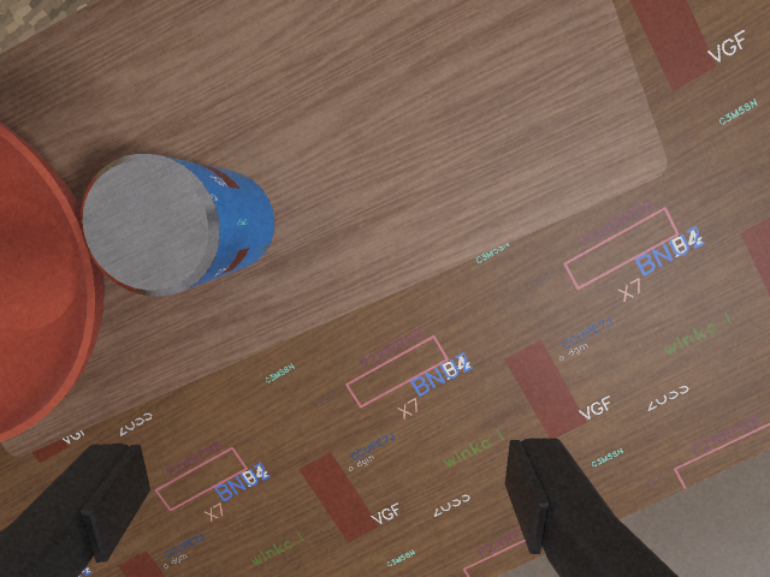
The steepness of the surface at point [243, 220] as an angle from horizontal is 90°.
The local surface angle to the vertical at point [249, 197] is 0°.
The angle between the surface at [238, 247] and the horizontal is 90°.
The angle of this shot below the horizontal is 80°.
